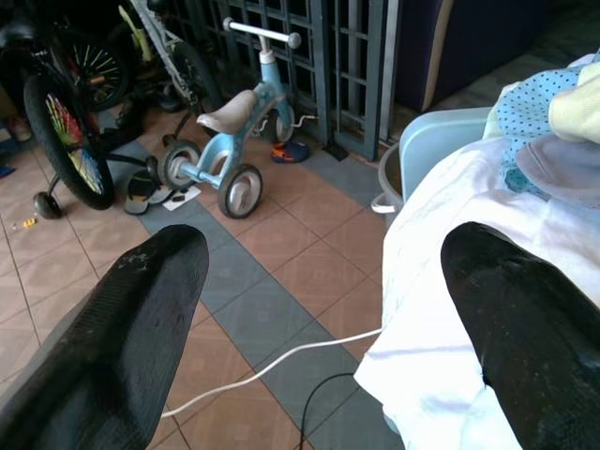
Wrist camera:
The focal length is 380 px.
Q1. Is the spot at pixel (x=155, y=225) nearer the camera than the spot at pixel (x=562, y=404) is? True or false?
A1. false

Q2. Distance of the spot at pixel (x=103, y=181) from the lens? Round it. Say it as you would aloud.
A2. four feet

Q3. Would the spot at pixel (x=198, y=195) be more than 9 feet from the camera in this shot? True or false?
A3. false

